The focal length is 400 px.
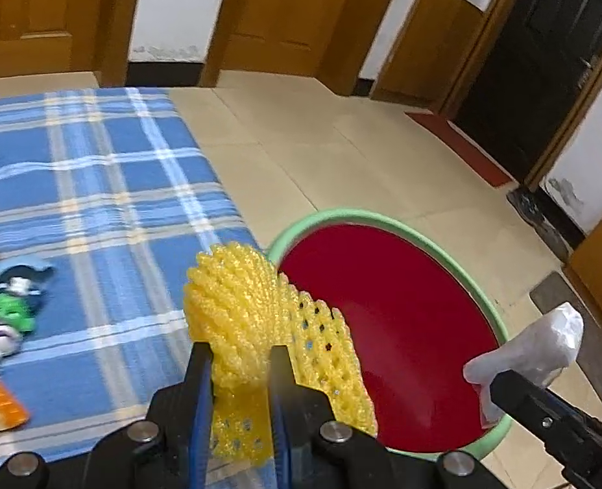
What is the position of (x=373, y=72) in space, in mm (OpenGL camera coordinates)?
(469, 1044, -2255)

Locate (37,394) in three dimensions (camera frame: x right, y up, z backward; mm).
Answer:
(-123, -72, -150)

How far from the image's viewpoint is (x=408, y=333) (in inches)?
16.97

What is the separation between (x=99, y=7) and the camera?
1.299 meters

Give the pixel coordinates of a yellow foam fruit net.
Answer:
(244, 304)

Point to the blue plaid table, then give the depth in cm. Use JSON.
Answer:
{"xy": [56, 161], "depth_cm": 25.8}

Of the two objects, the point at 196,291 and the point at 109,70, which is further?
the point at 109,70

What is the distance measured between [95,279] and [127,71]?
1.540 m

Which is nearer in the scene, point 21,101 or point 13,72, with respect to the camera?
point 21,101

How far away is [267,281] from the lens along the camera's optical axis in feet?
0.495

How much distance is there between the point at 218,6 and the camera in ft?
4.675

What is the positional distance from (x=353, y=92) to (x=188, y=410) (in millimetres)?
2442

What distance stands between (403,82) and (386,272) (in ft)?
7.803

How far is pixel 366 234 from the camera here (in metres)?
0.387

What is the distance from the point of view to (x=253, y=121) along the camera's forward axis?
161.5 cm

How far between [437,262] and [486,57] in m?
2.782

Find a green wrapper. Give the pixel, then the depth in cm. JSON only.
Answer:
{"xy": [10, 310], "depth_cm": 15.6}

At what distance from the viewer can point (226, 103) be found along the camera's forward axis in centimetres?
165.3

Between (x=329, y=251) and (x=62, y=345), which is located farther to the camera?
(x=329, y=251)

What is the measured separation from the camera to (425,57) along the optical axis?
2341 mm
